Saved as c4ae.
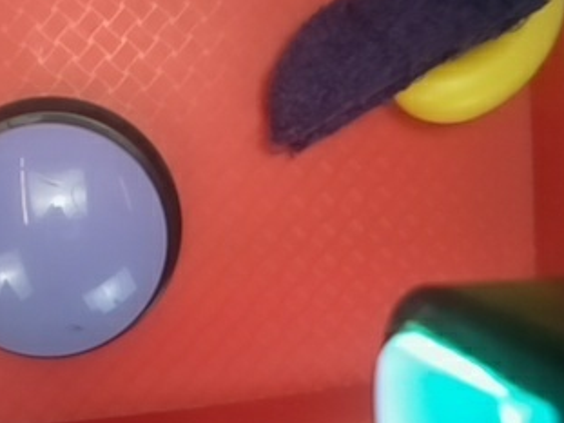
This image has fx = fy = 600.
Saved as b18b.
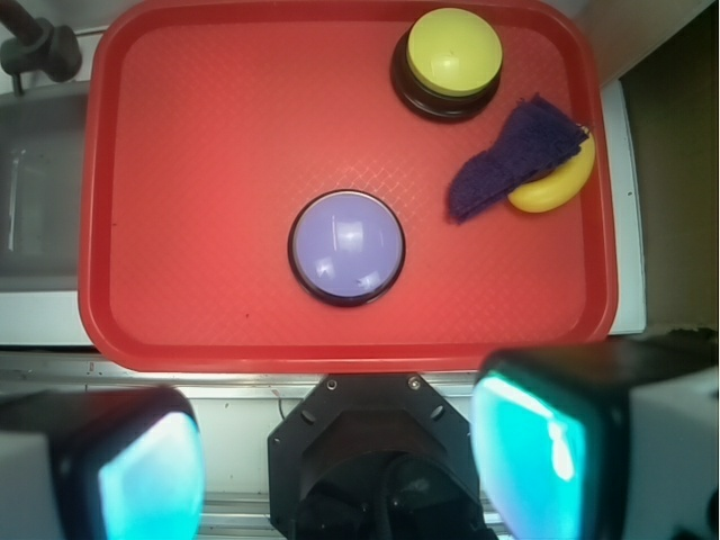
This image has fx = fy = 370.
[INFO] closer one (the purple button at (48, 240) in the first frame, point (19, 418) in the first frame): the purple button at (48, 240) in the first frame
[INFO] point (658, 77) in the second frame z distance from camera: 10.6 inches
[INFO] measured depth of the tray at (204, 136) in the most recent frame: 11.4 inches
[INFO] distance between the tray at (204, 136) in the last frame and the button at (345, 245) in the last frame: 5.8 inches
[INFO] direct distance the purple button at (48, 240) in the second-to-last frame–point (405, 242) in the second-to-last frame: 5.5 inches
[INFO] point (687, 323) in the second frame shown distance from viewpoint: 10.3 inches
